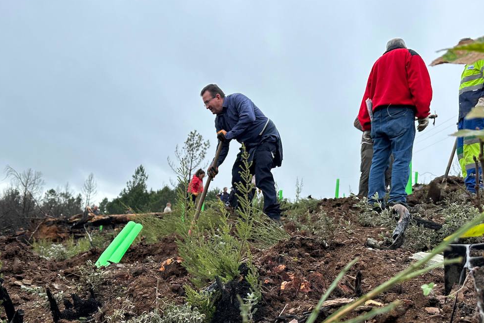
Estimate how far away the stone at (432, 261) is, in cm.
291.8
